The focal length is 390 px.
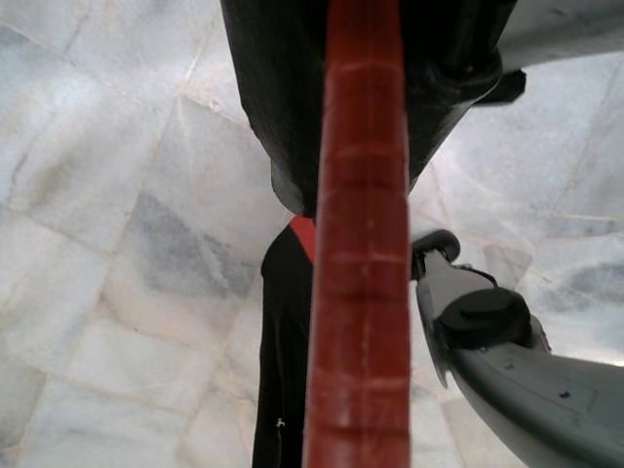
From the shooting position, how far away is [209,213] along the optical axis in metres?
0.678

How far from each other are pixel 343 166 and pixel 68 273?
2.520 feet

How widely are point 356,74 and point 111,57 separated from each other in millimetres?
698

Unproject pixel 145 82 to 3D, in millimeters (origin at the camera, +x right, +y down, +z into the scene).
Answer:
(-275, -259, 634)

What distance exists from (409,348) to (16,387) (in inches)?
36.56

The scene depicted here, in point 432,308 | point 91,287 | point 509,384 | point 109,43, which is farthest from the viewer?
point 91,287

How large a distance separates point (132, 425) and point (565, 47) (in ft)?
2.869

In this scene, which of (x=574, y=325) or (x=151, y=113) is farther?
(x=574, y=325)

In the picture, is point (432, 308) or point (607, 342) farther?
point (607, 342)

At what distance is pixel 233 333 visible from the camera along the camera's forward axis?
2.370 ft

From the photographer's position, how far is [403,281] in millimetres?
67

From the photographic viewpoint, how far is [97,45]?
62.1 centimetres

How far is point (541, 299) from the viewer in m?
0.712

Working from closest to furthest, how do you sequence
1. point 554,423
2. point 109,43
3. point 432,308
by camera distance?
point 554,423, point 432,308, point 109,43

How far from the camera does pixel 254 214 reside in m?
0.680

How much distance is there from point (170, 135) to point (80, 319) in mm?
379

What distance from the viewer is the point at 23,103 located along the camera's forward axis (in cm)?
63.5

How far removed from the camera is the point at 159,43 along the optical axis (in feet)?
2.042

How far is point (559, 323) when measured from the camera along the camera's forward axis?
0.723 m

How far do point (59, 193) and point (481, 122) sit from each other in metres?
0.726

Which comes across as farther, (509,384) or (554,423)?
(509,384)

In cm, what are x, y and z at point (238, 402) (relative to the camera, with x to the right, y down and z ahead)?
(-14.5, 31.5, 75.1)

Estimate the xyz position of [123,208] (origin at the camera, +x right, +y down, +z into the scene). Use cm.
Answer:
(-33.0, -5.5, 67.2)
